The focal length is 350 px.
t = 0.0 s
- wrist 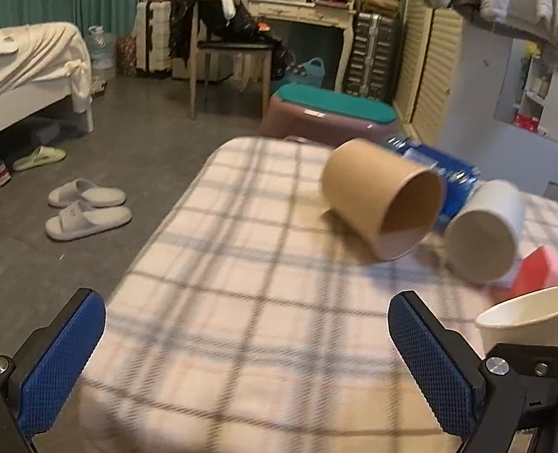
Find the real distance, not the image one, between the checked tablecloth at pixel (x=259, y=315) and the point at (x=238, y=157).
0.234 meters
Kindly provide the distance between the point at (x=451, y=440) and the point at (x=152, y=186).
1.279 meters
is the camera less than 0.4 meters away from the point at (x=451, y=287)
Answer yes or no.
Yes
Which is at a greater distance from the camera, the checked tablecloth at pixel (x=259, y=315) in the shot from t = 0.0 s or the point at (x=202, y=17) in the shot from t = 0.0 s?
The point at (x=202, y=17) in the shot from t = 0.0 s
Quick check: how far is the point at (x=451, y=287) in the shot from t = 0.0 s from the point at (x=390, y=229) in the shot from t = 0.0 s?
0.085 meters
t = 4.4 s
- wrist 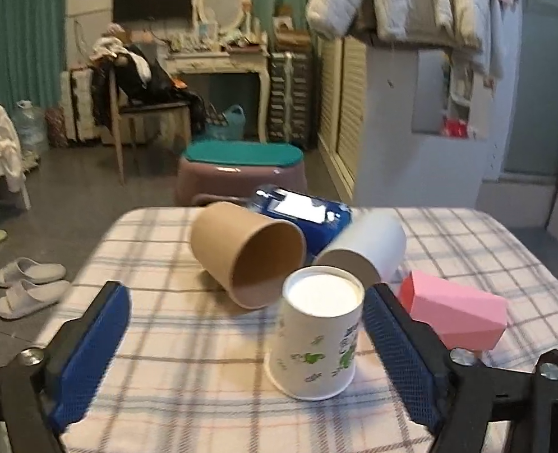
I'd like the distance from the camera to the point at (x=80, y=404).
0.065 meters
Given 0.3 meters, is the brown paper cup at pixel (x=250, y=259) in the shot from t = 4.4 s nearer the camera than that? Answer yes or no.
No
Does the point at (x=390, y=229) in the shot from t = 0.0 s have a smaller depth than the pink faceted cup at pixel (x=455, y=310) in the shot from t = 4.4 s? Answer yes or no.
No
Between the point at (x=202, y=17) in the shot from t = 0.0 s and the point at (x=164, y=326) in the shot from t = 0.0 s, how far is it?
1.773 meters
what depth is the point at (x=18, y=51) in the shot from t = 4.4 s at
2.398 meters
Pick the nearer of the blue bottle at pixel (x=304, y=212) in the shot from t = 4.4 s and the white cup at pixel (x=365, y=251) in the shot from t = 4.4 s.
The white cup
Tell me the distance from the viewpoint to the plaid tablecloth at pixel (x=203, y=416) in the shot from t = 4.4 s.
0.215 meters
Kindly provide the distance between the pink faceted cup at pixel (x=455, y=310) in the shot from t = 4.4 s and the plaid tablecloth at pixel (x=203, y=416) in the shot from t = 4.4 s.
0.206 meters
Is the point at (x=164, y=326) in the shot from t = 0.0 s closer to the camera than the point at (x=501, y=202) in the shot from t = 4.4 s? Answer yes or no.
Yes
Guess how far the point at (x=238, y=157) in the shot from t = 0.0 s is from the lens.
0.411 meters
